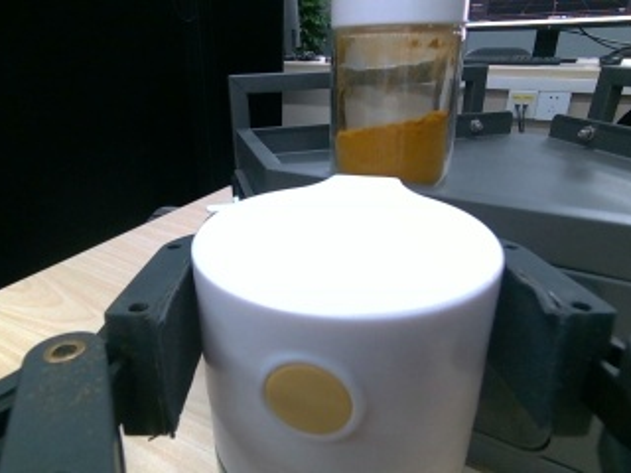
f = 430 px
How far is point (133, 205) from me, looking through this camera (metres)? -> About 1.596 metres.
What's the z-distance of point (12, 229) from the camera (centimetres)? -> It's roughly 122.1 centimetres from the lens.
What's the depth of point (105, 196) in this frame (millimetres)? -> 1478 millimetres or so.
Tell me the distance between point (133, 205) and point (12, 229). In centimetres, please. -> Looks like 43.6 centimetres.
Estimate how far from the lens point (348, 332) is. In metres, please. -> 0.064 metres.
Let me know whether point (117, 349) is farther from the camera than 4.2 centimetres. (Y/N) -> Y
